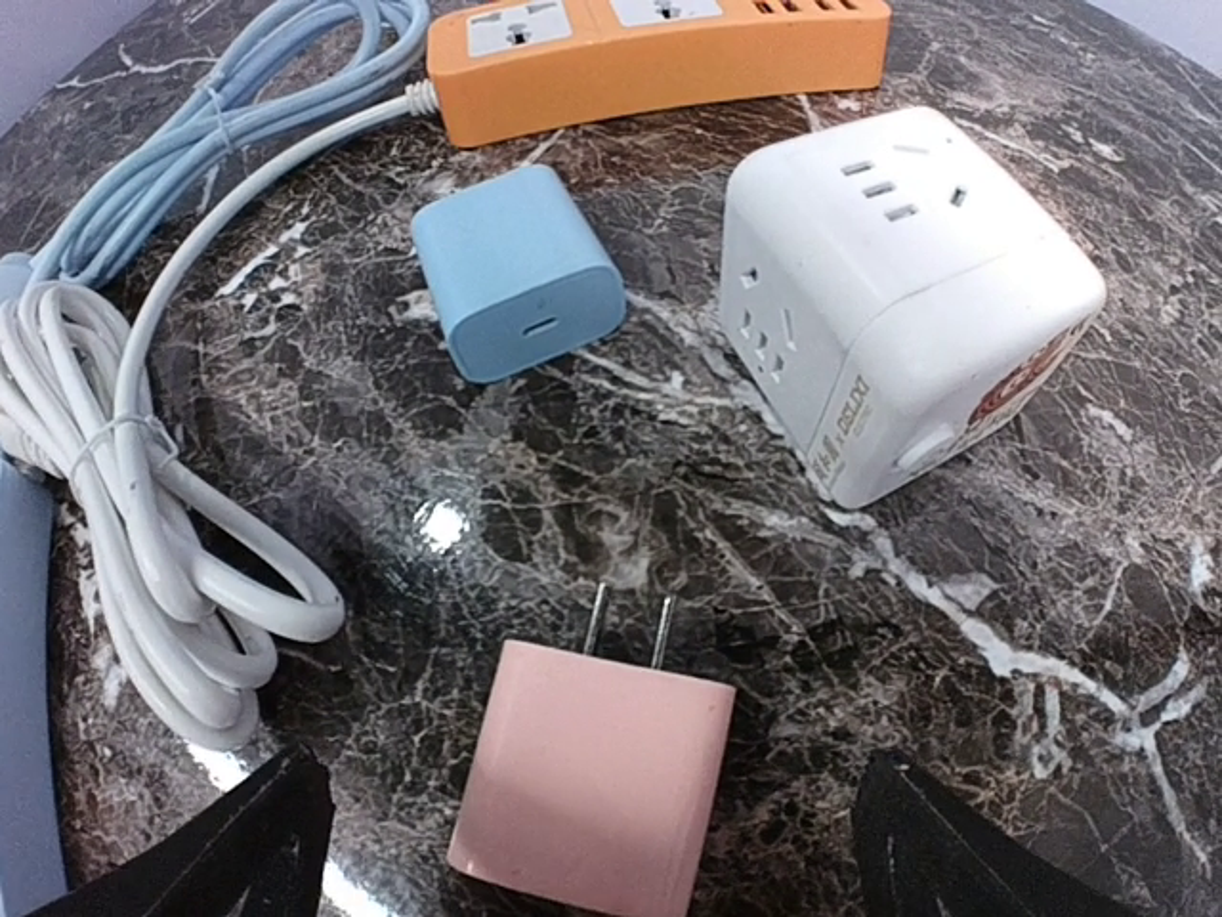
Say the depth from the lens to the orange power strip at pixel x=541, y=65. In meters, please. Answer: Approx. 0.178 meters
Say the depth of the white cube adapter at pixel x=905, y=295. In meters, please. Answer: Approx. 0.092 meters
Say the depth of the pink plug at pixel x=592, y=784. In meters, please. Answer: Approx. 0.096 meters
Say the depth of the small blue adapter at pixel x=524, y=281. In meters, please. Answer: Approx. 0.138 meters
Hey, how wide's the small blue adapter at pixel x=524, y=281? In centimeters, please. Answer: Approx. 4.0 centimeters
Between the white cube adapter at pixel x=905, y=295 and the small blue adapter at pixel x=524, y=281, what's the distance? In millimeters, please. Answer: Approx. 80 millimeters
